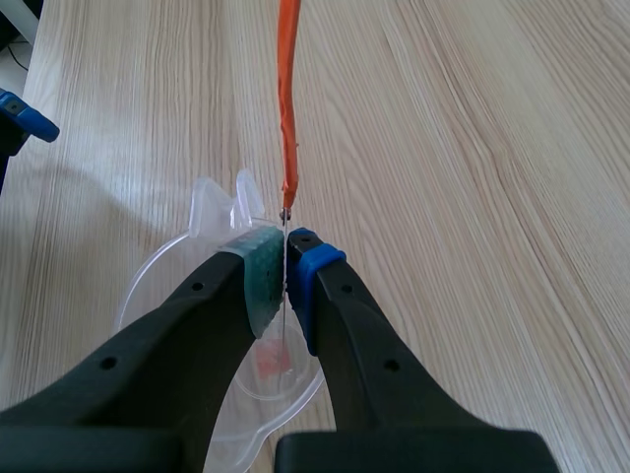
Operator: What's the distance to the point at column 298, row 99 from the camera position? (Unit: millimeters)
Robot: About 325 millimeters.
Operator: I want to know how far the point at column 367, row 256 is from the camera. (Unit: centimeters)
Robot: It's 25.6 centimeters away.
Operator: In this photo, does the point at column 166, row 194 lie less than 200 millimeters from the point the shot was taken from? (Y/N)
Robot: N.
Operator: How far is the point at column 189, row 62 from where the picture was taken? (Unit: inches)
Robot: It's roughly 14.2 inches from the lens.
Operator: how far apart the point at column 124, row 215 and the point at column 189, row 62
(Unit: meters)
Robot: Just about 0.165 meters.
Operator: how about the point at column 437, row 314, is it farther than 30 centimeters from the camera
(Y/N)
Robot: N.
